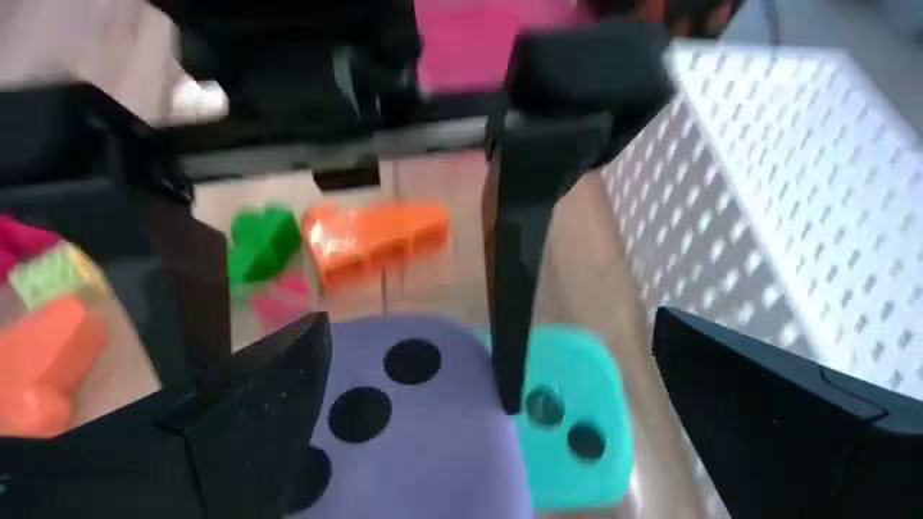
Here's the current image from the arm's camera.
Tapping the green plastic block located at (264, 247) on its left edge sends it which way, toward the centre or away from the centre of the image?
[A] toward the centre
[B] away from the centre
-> A
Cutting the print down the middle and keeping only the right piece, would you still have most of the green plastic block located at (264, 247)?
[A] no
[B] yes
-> A
